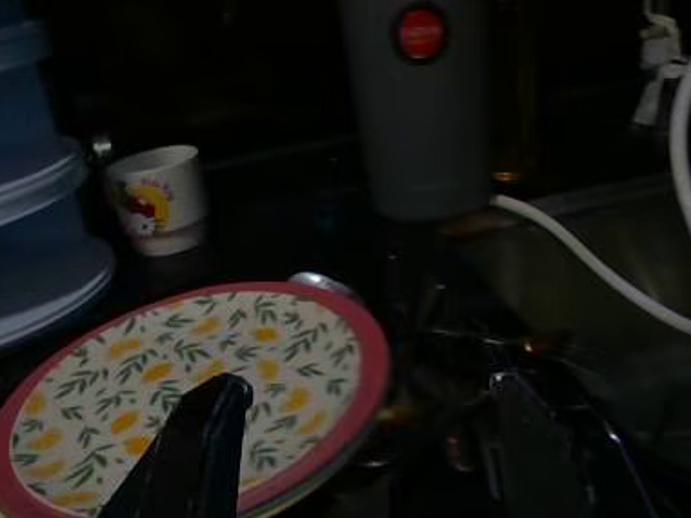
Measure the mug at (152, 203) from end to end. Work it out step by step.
Physical size: about 7.8 cm
Endpoints: (116, 211), (203, 194)
Size in pixels = sqrt((203 - 116)^2 + (211 - 194)^2) = 89 px
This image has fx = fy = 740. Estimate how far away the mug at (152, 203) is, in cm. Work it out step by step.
Distance = focal length * physical size / size in pixels = 740 * 7.8 / 89 = 64.9 cm
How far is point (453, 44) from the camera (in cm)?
57.7
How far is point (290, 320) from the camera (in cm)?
43.2
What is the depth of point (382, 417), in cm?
36.4
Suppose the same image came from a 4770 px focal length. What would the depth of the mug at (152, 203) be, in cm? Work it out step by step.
Distance = focal length * physical size / size in pixels = 4770 * 7.8 / 89 = 418.0 cm
